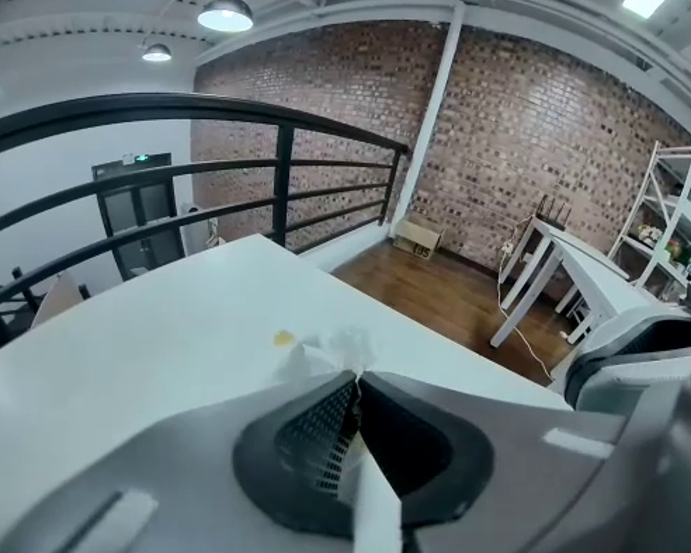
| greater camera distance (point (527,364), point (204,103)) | point (527,364) |
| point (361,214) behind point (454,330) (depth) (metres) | 1.25 |
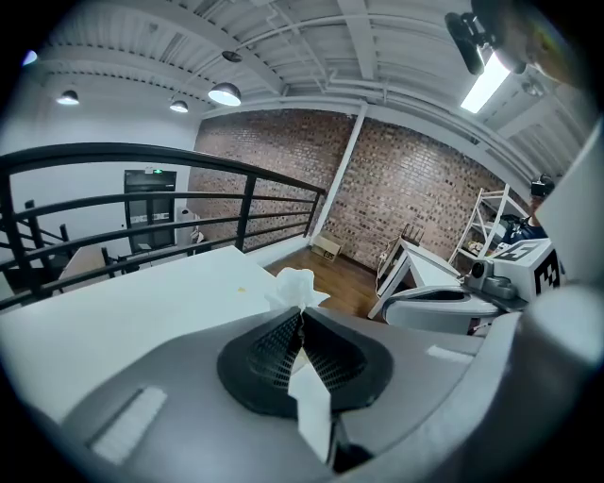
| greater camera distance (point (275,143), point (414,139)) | point (275,143) |
